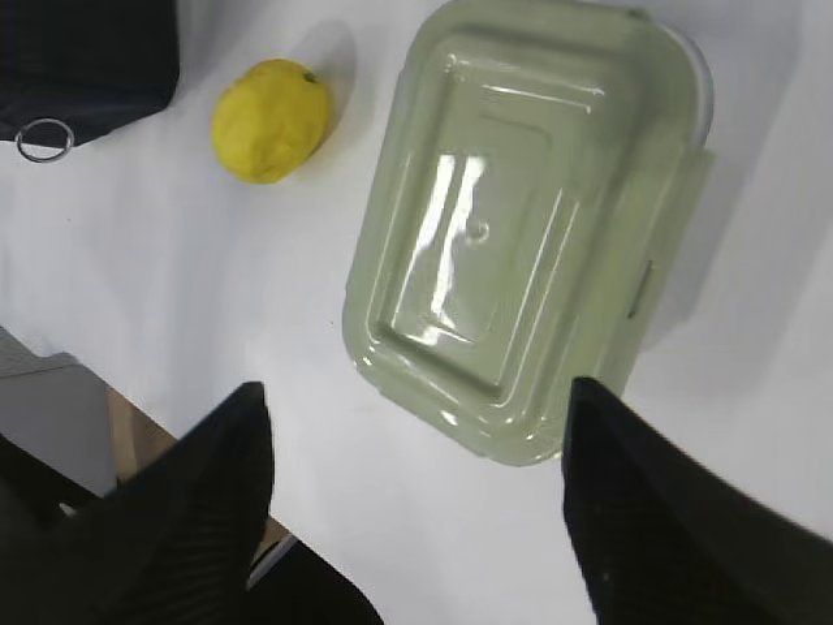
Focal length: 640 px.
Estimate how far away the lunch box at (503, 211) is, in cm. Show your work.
Physical span ≈ 10.7 cm
Endpoints: (379, 163), (666, 275)
Span in pixels = √((666 - 379)² + (275 - 163)²) = 308 px
Depth = focal length × physical span / span in pixels = 640 × 10.7 / 308 = 22.2 cm
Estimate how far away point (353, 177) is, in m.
0.321
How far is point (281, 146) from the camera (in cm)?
30.2
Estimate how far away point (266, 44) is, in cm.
35.0
